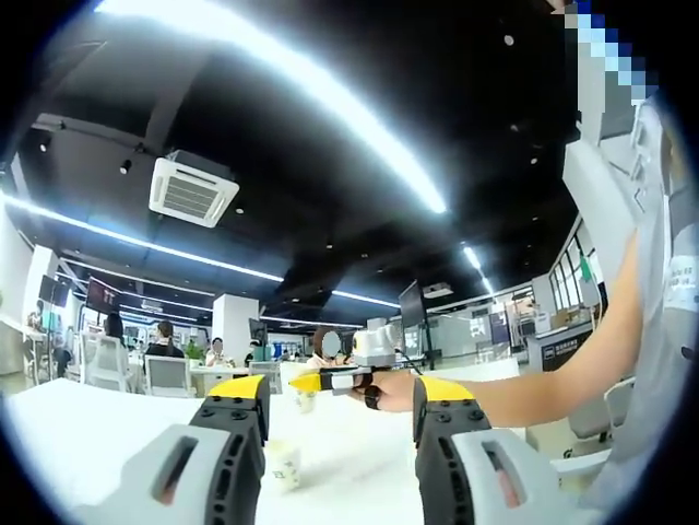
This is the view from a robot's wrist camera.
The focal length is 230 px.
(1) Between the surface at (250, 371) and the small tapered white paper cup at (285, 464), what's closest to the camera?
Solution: the small tapered white paper cup at (285, 464)
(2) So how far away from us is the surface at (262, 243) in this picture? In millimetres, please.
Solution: The surface at (262, 243) sits about 3376 millimetres away.
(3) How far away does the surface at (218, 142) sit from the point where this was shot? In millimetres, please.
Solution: About 1642 millimetres.
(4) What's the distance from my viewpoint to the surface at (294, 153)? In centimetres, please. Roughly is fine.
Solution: I'd estimate 195 centimetres.
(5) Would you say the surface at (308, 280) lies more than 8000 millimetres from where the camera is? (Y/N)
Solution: N
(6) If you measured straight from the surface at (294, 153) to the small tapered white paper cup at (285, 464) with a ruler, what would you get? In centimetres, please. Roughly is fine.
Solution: 227 centimetres
